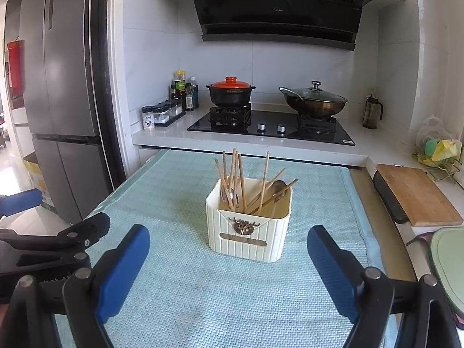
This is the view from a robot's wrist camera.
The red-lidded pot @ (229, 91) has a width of 208 mm.
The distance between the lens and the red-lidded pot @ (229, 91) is 1027 mm.
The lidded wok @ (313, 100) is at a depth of 892 mm.
